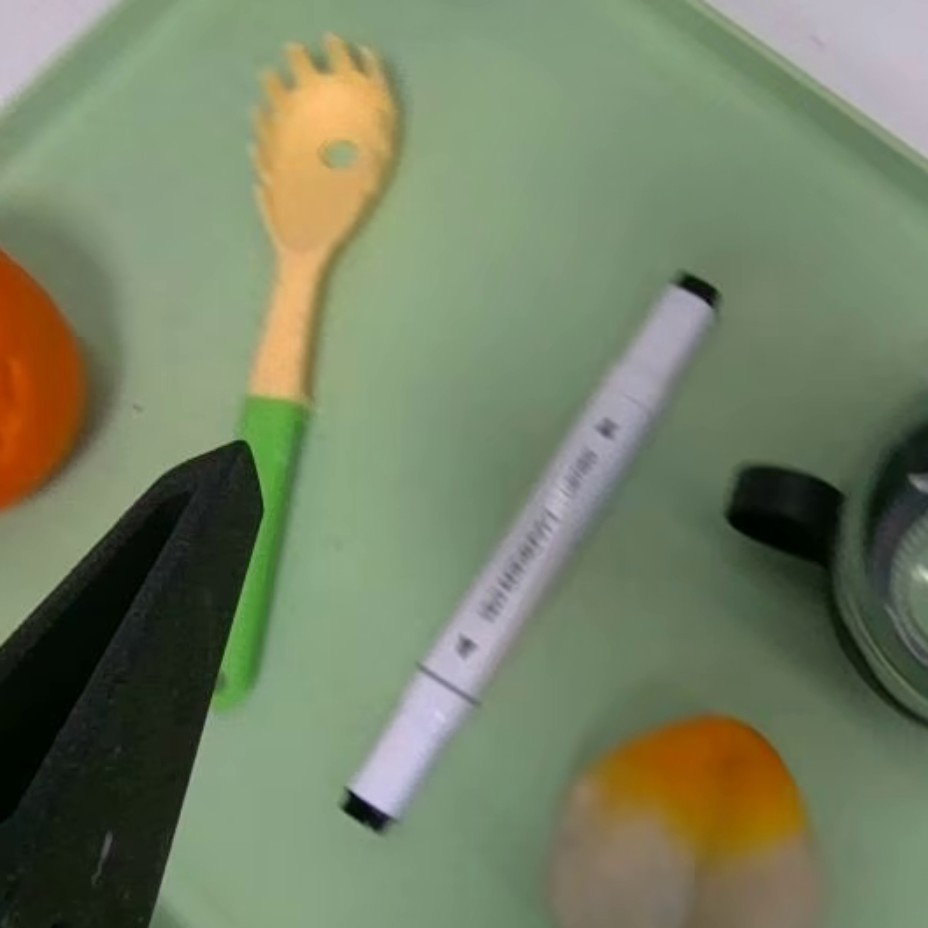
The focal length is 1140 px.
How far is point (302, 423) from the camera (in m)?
0.290
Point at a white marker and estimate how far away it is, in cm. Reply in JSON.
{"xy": [602, 442], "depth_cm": 27.1}
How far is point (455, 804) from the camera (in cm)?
27.0
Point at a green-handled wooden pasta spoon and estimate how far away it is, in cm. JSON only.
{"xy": [328, 113], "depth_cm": 31.0}
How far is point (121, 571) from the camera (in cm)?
9.7
